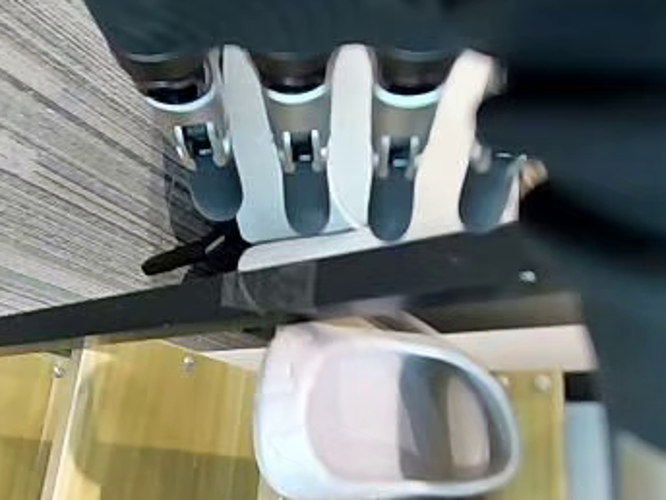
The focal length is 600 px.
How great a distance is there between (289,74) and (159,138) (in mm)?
804

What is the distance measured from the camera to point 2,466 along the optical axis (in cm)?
56.9

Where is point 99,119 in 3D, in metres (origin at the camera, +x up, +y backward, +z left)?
(0.161, -0.831, 0.290)

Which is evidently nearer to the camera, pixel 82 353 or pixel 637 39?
pixel 637 39

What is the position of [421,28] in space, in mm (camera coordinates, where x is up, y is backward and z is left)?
(26, -74, -11)

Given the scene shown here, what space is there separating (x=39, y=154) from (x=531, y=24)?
791mm

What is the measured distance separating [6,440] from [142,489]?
0.622 ft

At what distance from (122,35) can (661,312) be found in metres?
0.09

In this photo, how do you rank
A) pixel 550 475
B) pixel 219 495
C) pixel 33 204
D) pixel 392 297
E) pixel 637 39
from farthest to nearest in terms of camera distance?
pixel 33 204 > pixel 219 495 > pixel 550 475 > pixel 392 297 > pixel 637 39

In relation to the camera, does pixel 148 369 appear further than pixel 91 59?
No

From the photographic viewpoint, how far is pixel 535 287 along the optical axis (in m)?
0.24

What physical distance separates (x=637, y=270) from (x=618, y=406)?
0.02 metres

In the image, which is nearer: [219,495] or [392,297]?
[392,297]

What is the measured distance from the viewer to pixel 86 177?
80.2 centimetres

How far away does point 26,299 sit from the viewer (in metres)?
0.72

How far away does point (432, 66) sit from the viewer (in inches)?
4.77

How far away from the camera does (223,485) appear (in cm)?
52.1

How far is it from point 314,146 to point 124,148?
0.74 metres

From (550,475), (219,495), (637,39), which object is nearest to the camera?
(637,39)

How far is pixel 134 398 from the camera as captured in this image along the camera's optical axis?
467 mm

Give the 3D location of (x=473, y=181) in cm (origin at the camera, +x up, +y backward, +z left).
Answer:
(1.8, -15.7, -3.7)

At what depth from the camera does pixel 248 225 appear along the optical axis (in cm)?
78.2

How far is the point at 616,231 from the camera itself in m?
0.06
